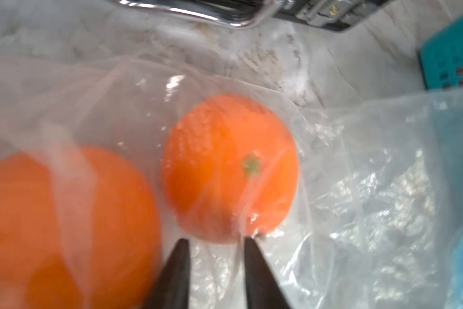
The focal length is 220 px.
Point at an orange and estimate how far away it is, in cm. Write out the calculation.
Location: (231, 162)
Edge pixels: (162, 168), (298, 168)
Span in pixels = 298 - 162 = 136 px
Actual span ~ 6.9 cm
Depth = focal length * actual span / span in pixels = 220 * 6.9 / 136 = 11.2 cm
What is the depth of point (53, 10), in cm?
12.8
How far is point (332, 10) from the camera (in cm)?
15.1
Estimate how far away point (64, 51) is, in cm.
12.7
